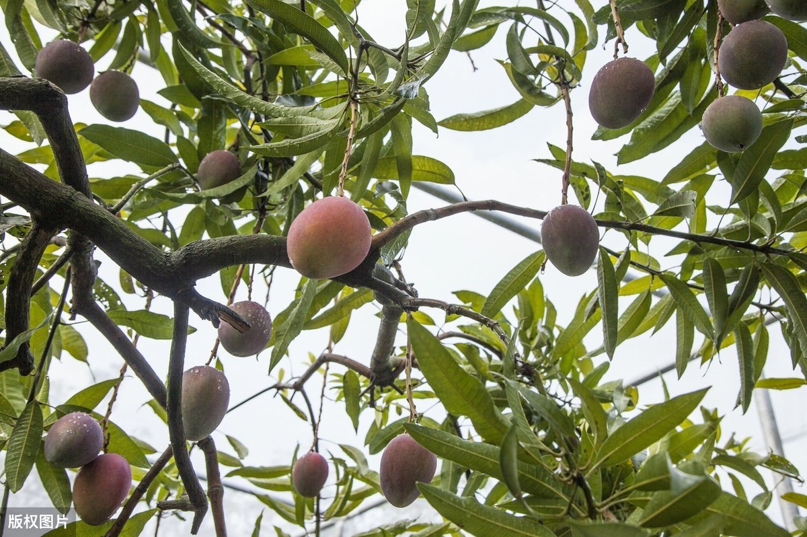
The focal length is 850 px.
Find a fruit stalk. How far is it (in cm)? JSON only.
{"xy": [348, 148], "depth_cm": 90.7}
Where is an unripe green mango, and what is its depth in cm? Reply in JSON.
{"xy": [251, 335], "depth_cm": 118.7}
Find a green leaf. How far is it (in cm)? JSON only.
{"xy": [487, 460], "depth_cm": 84.2}
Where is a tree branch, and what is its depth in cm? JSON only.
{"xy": [386, 347], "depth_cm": 156.1}
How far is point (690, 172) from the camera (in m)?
1.377
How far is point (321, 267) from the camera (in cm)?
92.7
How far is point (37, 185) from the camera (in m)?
0.914
